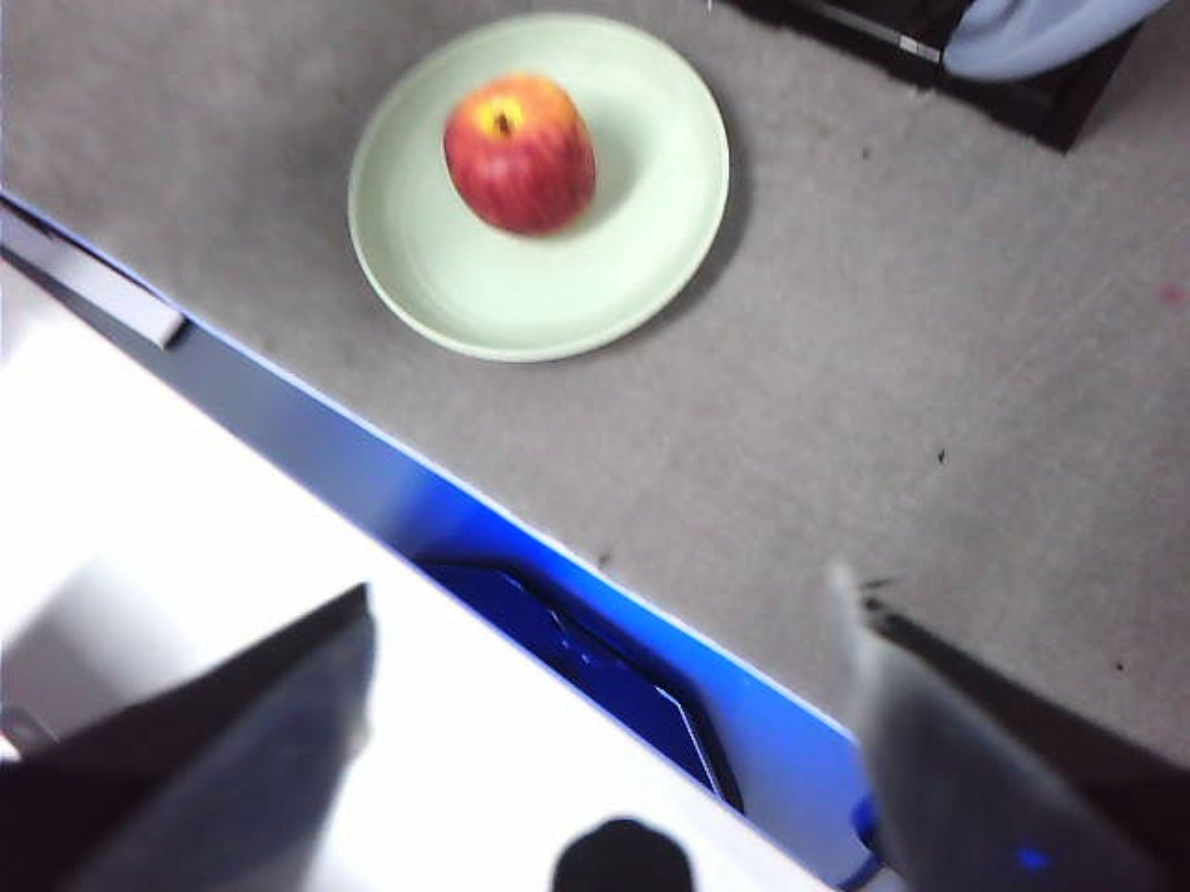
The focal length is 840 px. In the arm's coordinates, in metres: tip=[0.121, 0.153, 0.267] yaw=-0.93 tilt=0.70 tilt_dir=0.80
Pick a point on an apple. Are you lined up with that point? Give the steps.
Apple: at (517, 149)
Spot straight below the gripper: (674, 681)
Error right in the image ≈ -0.066 m
Error up in the image ≈ 0.230 m
Image right, in the arm's axes = (cos(yaw), sin(yaw)) = (cos(-0.93), sin(-0.93)) = (0.598, -0.802)
Image up, in the arm's axes = (-sin(yaw), cos(yaw)) = (0.802, 0.598)
Move = error right × image right + error up × image up = -0.066 × (0.598, -0.802) + 0.230 × (0.802, 0.598) = (0.145, 0.190) m
Target = tip + move = (0.121, 0.153) + (0.145, 0.190) = (0.266, 0.343) m
Distance to move = √(0.145² + 0.190²) = 0.239 m
Lined up (within 0.02 m)? 0.239 ≥ 0.02, so no
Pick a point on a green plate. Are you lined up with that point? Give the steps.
Green plate: at (489, 292)
Spot straight below the gripper: (674, 681)
Error right in the image ≈ -0.093 m
Error up in the image ≈ 0.194 m
Image right, in the arm's axes = (cos(yaw), sin(yaw)) = (cos(-0.93), sin(-0.93)) = (0.598, -0.802)
Image up, in the arm's axes = (-sin(yaw), cos(yaw)) = (0.802, 0.598)
Move = error right × image right + error up × image up = -0.093 × (0.598, -0.802) + 0.194 × (0.802, 0.598) = (0.100, 0.191) m
Target = tip + move = (0.121, 0.153) + (0.100, 0.191) = (0.221, 0.344) m
Distance to move = √(0.100² + 0.191²) = 0.216 m
Lined up (within 0.02 m)? 0.216 ≥ 0.02, so no
